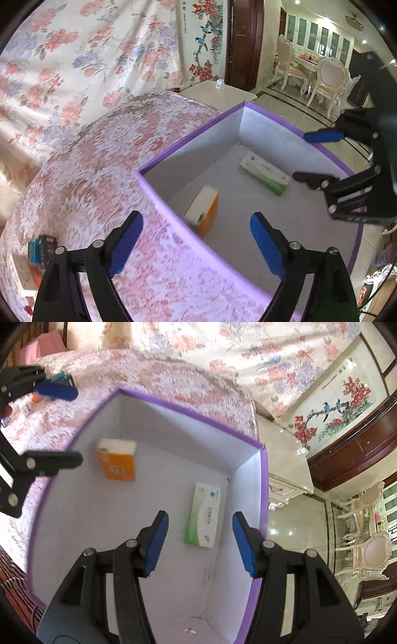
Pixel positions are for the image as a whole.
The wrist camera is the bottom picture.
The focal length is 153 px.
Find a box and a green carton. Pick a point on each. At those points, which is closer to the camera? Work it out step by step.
Box: at (264, 495), depth ~ 18.5 cm
Green carton: at (205, 515), depth ~ 24.2 cm
Depths: 18.5 < 24.2
Closer: box
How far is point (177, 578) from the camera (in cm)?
20.1
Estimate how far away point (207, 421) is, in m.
0.21
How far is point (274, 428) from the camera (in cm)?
93.1
